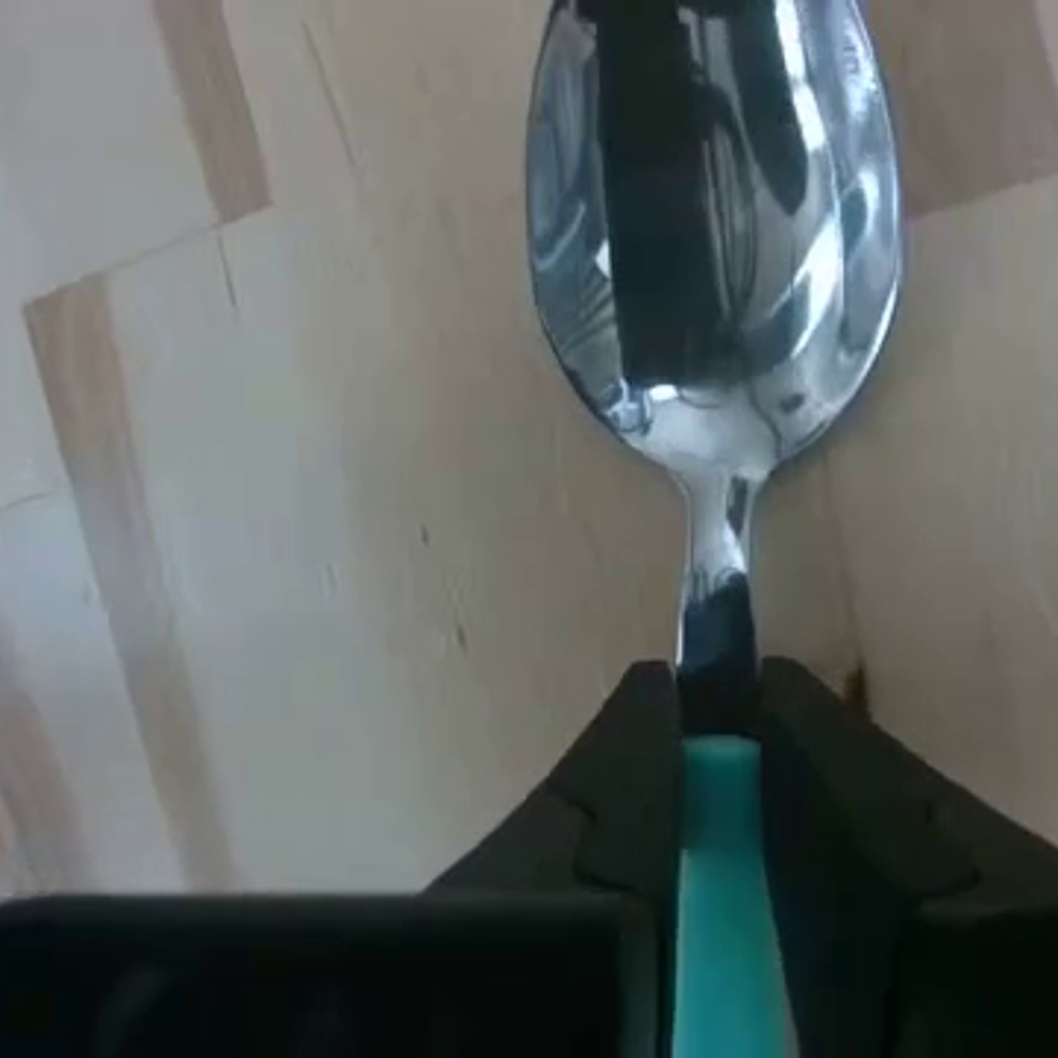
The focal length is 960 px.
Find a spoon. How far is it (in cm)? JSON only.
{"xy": [715, 174], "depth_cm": 8.9}
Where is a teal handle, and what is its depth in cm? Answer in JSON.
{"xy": [727, 956], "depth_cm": 9.1}
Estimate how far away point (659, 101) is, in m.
0.09
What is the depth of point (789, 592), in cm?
10.3
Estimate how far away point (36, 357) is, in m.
0.12
